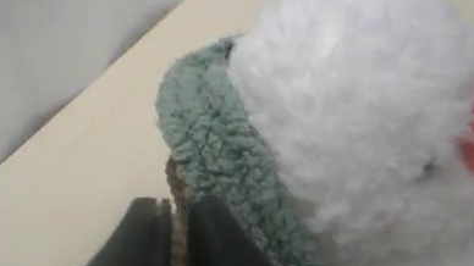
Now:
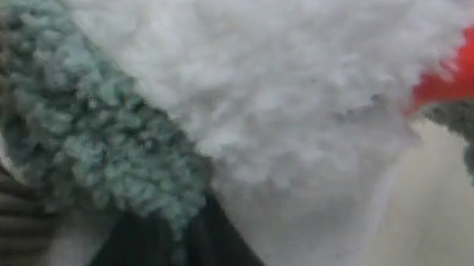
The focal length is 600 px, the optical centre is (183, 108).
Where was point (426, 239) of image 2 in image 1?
out of view
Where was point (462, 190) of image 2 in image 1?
out of view
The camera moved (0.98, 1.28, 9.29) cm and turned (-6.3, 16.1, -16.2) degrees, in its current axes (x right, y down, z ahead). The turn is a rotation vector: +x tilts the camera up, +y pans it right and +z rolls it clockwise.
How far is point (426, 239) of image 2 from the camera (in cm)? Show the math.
Match in image 1: out of view, so can't triangulate
Depth ≈ 26.8 cm
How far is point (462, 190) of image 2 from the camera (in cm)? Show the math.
Match in image 1: out of view, so can't triangulate
Depth ≈ 29.1 cm
